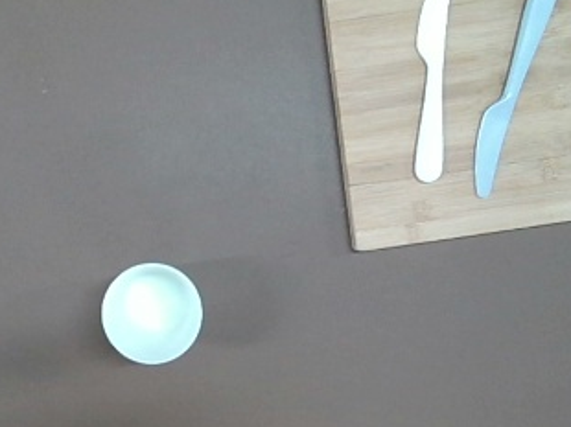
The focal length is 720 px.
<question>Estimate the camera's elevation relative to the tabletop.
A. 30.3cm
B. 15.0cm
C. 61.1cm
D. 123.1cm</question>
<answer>C.</answer>
